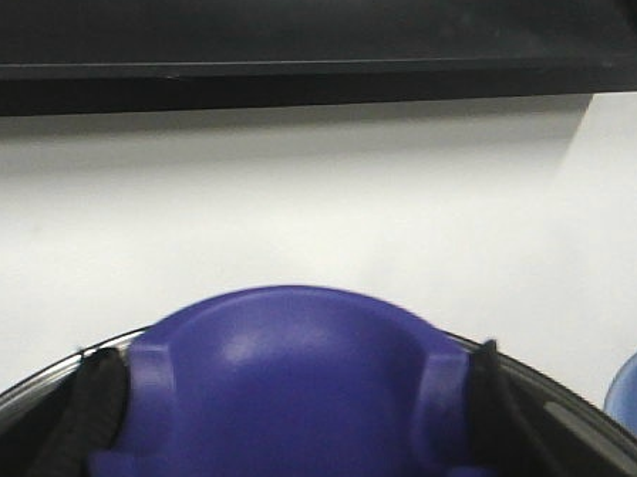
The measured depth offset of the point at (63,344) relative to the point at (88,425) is 30.5 centimetres.
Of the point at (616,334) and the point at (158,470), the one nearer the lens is the point at (158,470).
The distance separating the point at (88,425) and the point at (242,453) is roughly 2.6 centimetres.
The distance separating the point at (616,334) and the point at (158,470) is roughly 55.5 centimetres.
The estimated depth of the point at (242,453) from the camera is 11.1 centimetres.
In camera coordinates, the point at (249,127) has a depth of 39.8 centimetres.
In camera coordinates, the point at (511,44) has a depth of 38.5 centimetres.
